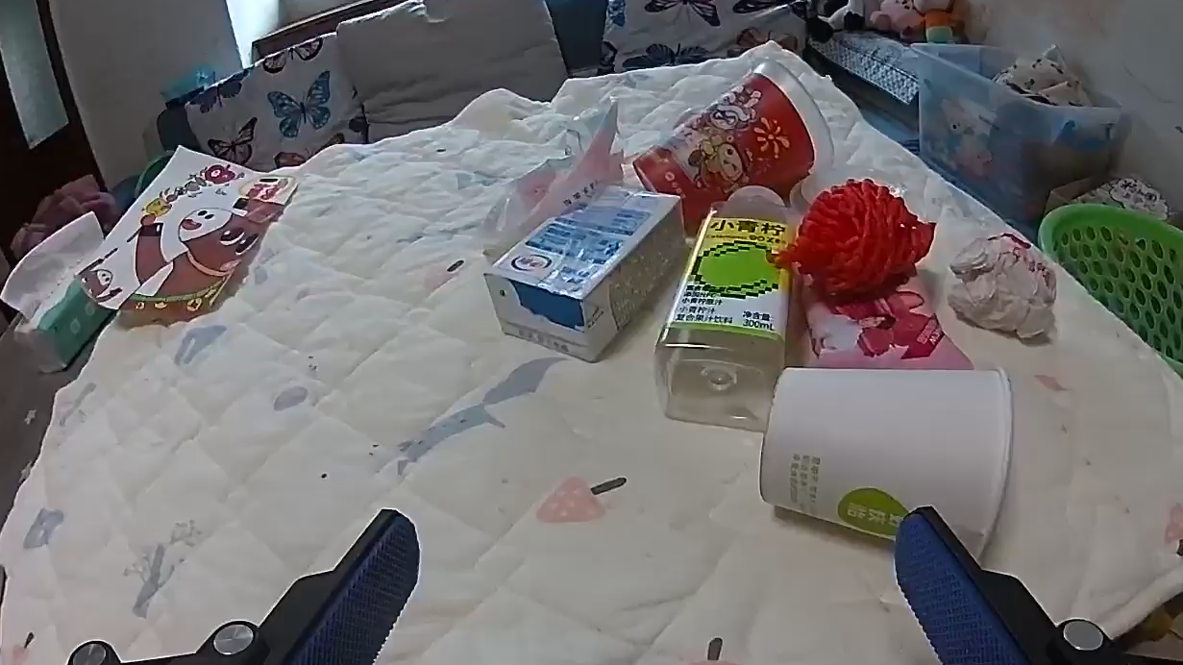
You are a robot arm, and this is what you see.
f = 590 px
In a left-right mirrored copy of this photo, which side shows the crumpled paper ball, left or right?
Left.
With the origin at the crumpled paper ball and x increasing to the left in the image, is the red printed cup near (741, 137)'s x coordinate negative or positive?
Positive.
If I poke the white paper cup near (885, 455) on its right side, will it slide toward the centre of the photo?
Yes.
